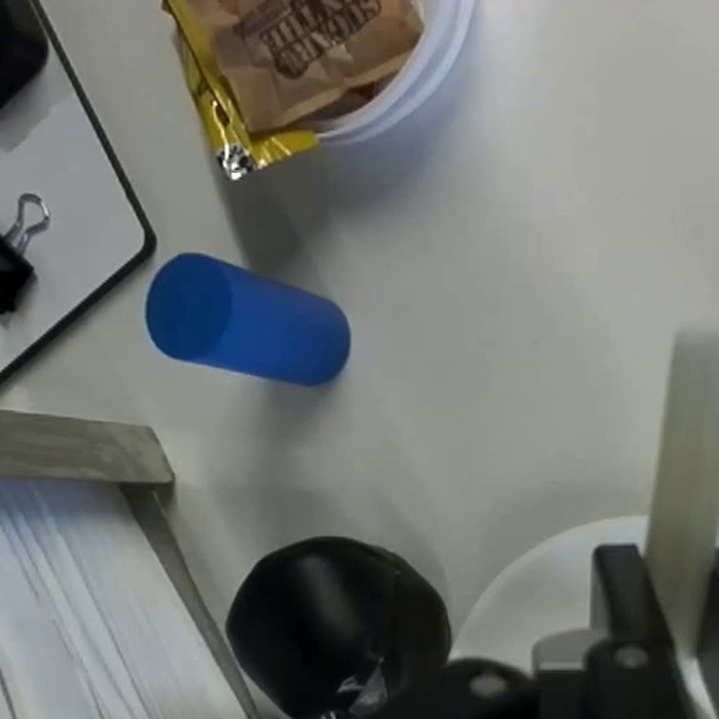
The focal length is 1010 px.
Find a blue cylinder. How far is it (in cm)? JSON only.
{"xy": [250, 320], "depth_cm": 28.2}
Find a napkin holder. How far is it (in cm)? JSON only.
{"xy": [18, 447], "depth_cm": 30.0}
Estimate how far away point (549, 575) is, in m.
0.282
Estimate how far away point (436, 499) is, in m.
0.317
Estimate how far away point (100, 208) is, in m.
0.367
